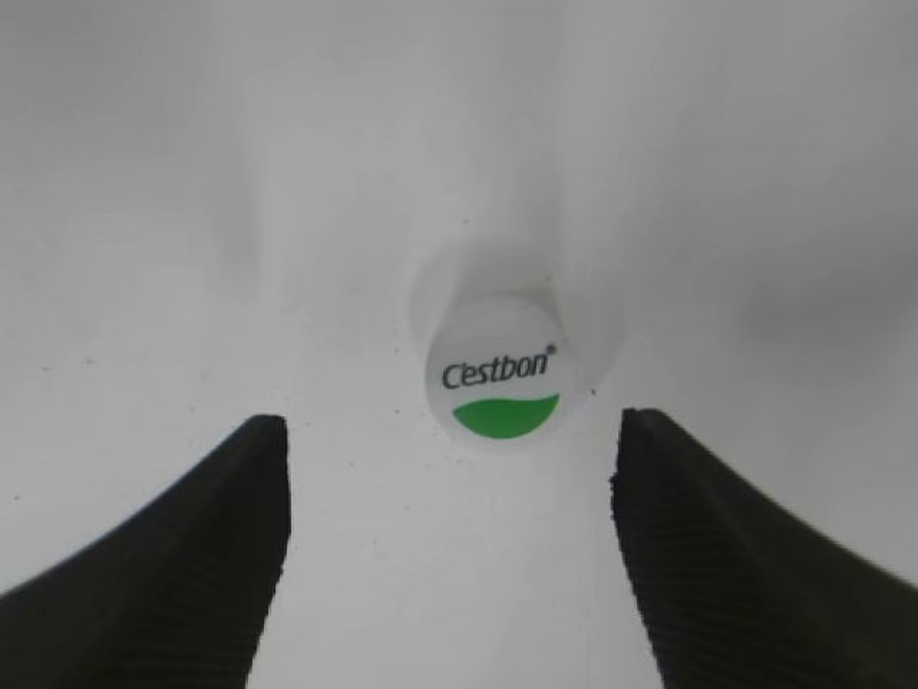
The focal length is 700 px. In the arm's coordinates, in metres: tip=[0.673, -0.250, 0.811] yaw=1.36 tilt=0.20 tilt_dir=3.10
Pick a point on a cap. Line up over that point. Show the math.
Cap: pixel (502, 376)
Going straight down, the gripper lands at: (456, 441)
Gap right in the picture ≈ 0.008 m
Gap up in the picture ≈ 0.013 m
Picture right, in the arm's axes = (cos(yaw), sin(yaw)) = (cos(1.36), sin(1.36)) = (0.209, 0.978)
Picture up, in the arm's axes = (-sin(yaw), cos(yaw)) = (-0.978, 0.209)
Move = gap right × picture right + gap up × picture up = 0.008 × (0.209, 0.978) + 0.013 × (-0.978, 0.209) = (-0.011, 0.011) m
Target = tip + move = (0.673, -0.250) + (-0.011, 0.011) = (0.662, -0.239) m
Length of the move = √((-0.011)² + 0.011²) = 0.016 m
Lined up already (within 0.02 m)? 0.016 < 0.02, so yes
